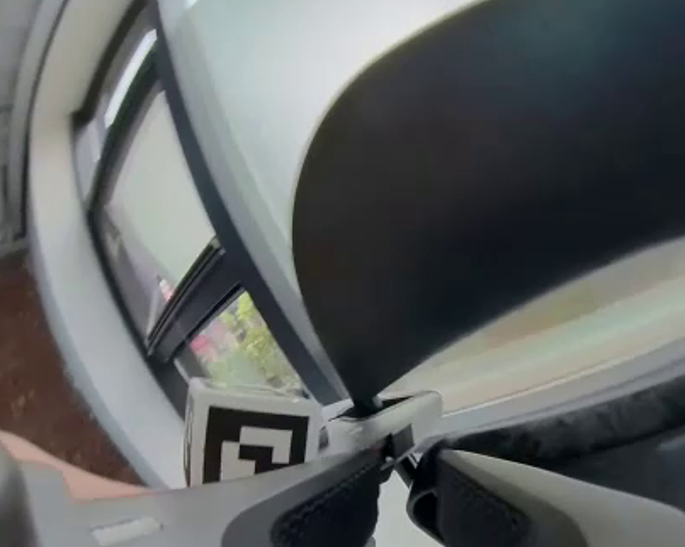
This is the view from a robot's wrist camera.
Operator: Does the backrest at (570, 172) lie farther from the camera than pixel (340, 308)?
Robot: no
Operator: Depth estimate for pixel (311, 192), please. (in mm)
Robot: 173 mm from the camera.
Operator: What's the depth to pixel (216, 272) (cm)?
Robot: About 64.8 cm from the camera.
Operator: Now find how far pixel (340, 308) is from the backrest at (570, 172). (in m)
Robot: About 0.165 m apart.
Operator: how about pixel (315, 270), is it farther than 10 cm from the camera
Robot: yes
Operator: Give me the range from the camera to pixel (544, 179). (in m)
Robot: About 0.104 m from the camera.
